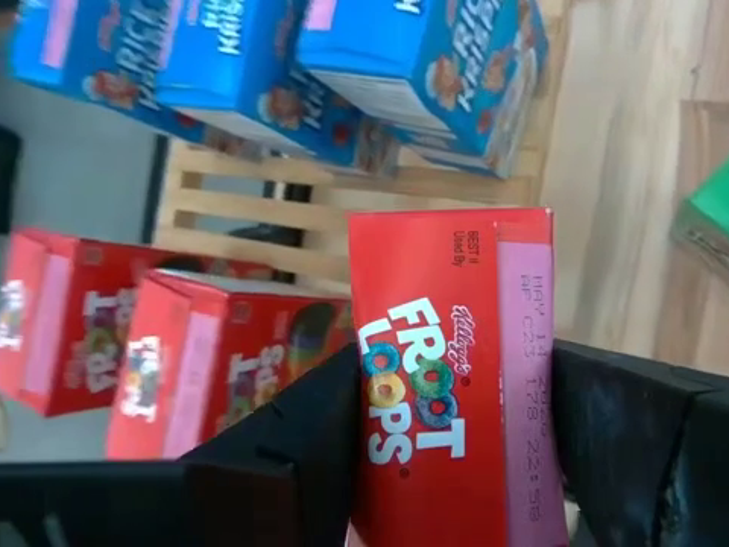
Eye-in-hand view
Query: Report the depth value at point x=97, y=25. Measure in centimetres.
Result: 22.0 centimetres
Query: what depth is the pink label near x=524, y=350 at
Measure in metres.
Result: 0.087 metres
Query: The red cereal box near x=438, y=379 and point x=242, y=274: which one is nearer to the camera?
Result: the red cereal box near x=438, y=379
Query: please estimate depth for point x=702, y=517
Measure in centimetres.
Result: 5.1 centimetres
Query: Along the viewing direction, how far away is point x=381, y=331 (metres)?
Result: 0.091 metres
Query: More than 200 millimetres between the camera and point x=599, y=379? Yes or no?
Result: no
